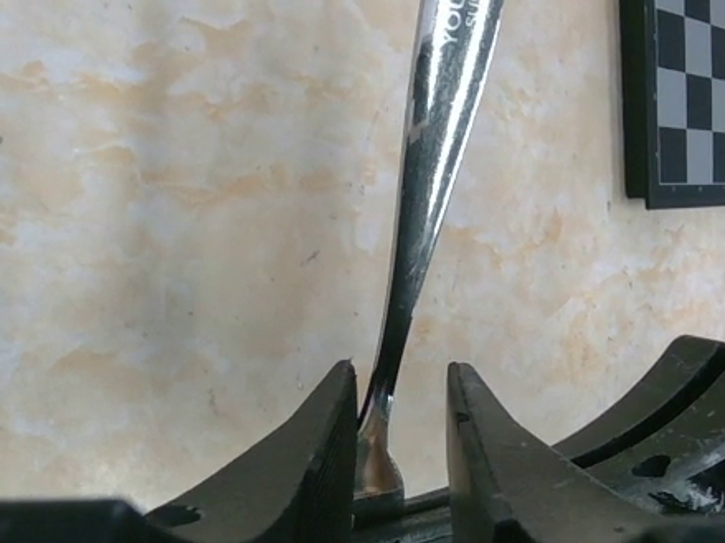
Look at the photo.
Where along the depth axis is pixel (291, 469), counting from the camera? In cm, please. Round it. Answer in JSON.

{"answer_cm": 9}

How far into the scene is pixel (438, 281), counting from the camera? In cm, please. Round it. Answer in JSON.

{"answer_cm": 34}

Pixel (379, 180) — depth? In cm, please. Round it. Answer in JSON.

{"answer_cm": 32}

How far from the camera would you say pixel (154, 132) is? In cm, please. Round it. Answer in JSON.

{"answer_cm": 26}

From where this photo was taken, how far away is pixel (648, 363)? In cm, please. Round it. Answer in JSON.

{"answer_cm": 47}

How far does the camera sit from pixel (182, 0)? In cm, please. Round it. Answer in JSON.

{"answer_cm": 26}

